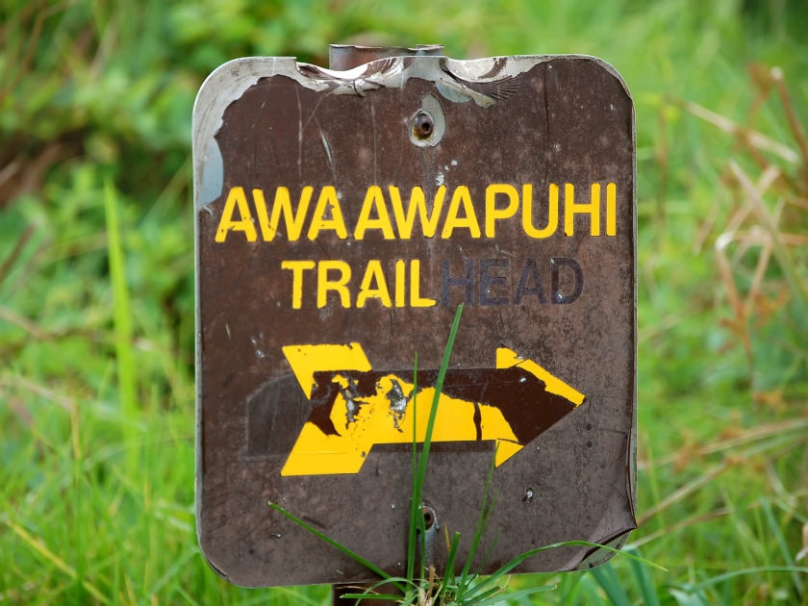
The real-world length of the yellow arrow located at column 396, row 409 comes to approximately 191 mm.
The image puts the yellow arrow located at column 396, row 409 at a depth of 832 mm.
